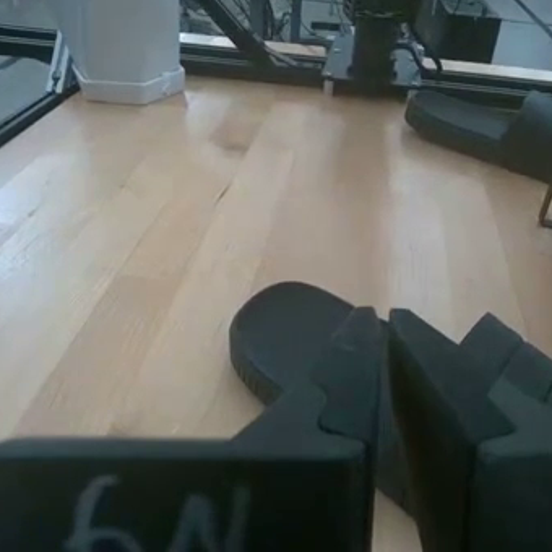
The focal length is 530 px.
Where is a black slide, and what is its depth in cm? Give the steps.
Pixel: (513, 138)
Edge pixels: (509, 169), (534, 92)
Span in the image = sqrt((534 - 509)^2 + (169 - 92)^2) = 81 px
True span: about 8.0 cm
Distance = focal length * true span / span in the image = 530 * 8.0 / 81 = 52.3 cm
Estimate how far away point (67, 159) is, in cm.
48.8
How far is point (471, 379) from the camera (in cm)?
7.6
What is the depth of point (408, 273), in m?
0.392
